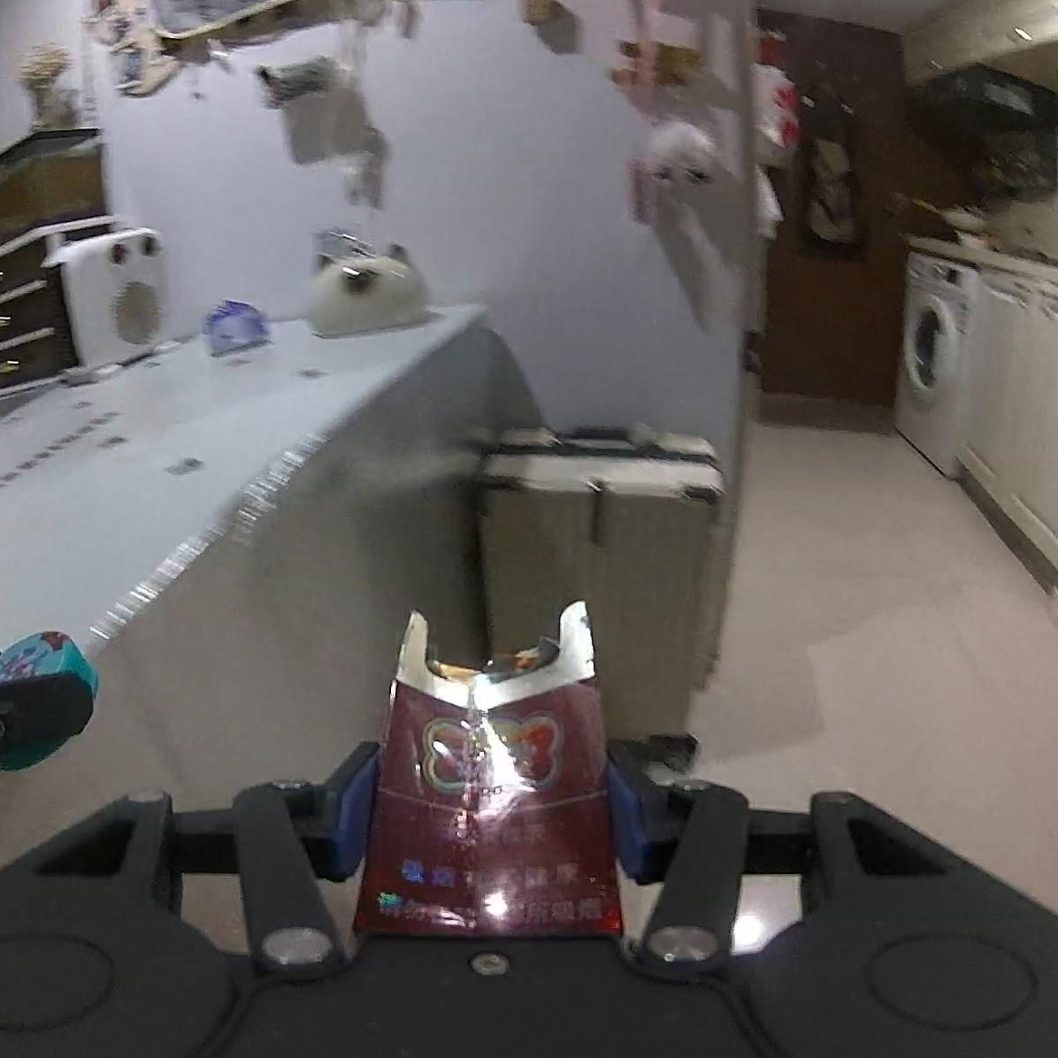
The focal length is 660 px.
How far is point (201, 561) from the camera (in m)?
0.344
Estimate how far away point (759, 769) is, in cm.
109.3
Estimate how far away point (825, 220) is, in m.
2.311
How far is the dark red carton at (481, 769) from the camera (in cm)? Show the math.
Physical size ~ 4.4 cm
Edge pixels: (379, 770), (606, 768)
Apparent size = sqrt((606 - 379)**2 + (770 - 768)**2) = 227 px
Depth = focal length * physical size / apparent size = 660 * 4.4 / 227 = 12.8 cm
